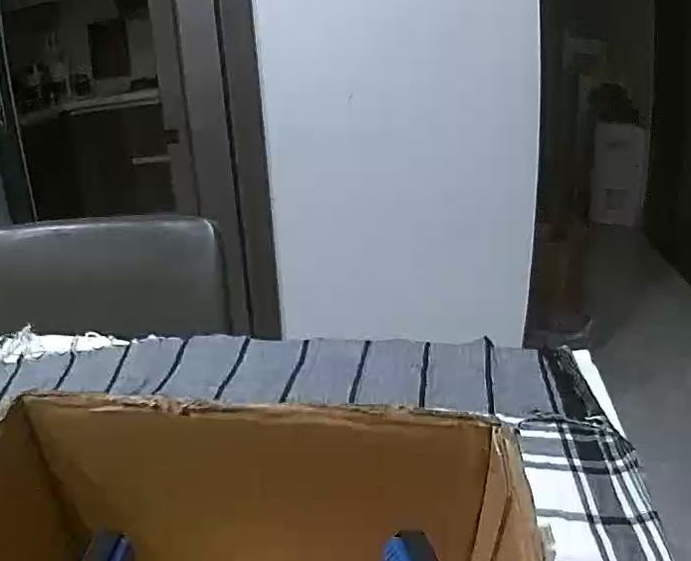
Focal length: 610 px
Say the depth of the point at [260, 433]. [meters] I'd estimate 0.261 meters.
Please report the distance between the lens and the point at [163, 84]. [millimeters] It's 1545 millimeters away.
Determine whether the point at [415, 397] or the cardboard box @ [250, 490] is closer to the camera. The cardboard box @ [250, 490] is nearer the lens.
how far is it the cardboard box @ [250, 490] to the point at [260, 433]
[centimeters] Just about 3.7 centimeters.
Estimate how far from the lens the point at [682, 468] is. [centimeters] Its depth is about 147.3 centimeters.
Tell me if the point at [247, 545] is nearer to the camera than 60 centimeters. Yes.
